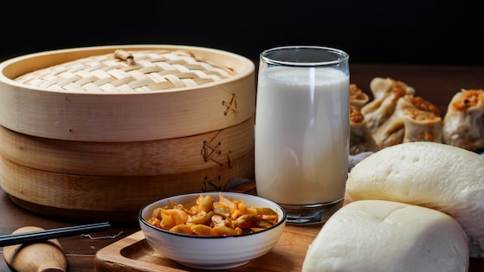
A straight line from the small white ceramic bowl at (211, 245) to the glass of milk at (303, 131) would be 14.3 cm long.
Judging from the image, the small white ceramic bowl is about 9.1 cm long.
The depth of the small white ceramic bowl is 89.9 cm.
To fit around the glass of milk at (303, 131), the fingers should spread 7.1 cm.
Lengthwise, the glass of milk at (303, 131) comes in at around 13.4 cm.
